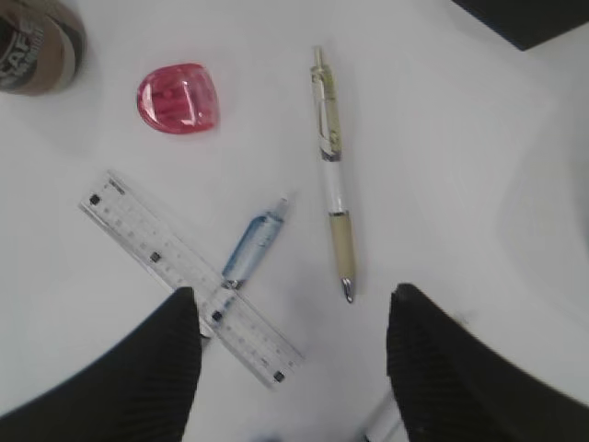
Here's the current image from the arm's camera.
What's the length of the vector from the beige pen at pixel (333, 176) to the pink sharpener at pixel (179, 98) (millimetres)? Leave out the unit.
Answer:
97
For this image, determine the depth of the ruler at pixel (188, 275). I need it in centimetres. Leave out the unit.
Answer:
28.0
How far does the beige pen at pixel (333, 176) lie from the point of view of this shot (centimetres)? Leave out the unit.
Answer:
26.5
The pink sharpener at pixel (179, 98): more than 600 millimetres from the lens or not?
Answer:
nope
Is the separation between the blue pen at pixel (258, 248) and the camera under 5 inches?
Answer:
nope
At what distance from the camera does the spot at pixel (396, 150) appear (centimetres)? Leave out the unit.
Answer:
27.0
